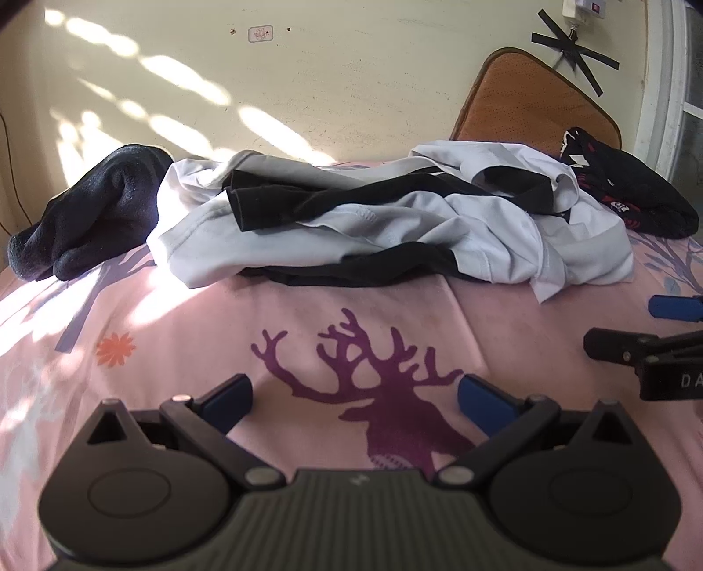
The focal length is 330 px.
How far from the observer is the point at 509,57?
355 millimetres

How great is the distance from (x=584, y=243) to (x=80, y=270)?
1.423 ft

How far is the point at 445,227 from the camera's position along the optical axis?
19.0 cm

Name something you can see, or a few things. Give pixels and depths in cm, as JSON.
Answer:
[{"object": "cream-painted wall", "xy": [333, 78], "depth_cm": 37.4}, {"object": "pink printed bedsheet", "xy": [505, 325], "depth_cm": 18.2}]

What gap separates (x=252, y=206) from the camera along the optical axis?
174 mm

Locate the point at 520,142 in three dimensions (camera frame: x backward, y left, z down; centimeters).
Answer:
(-44.0, -26.1, -26.2)

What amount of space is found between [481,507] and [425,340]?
0.13 meters

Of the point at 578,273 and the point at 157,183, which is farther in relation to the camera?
the point at 157,183

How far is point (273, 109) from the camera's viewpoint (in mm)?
390

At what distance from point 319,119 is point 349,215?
0.32 metres

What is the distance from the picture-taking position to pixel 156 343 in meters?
0.17

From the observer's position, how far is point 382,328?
18.1 centimetres

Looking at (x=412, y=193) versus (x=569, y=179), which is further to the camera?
(x=569, y=179)

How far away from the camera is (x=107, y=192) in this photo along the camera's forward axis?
21.8 centimetres

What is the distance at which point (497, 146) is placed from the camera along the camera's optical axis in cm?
26.1

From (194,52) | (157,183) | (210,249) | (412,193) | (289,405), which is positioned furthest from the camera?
(194,52)

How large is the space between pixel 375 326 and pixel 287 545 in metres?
0.15

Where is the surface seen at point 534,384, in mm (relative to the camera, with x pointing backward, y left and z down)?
(-148, -90, 42)
